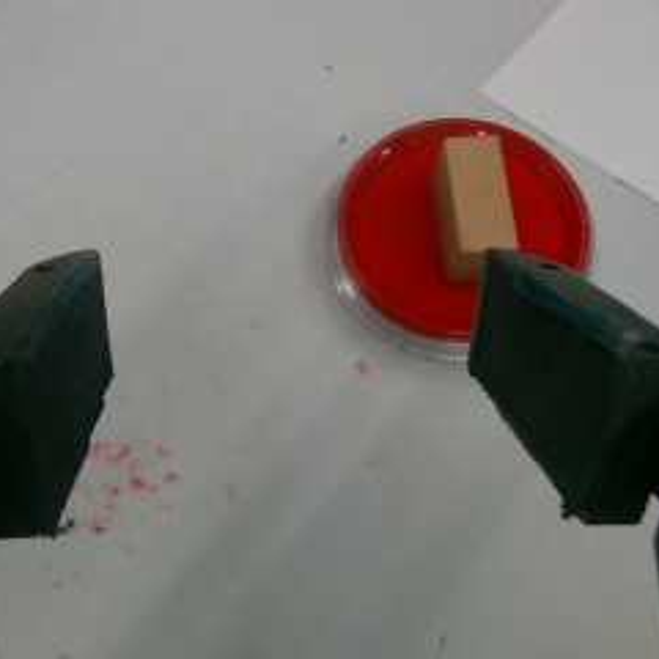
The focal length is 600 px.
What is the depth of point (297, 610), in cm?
16.4
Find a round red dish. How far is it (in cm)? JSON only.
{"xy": [388, 226], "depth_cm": 18.5}
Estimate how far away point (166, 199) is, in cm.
21.0
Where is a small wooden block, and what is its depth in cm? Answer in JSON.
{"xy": [468, 185], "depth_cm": 16.0}
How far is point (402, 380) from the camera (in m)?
0.182
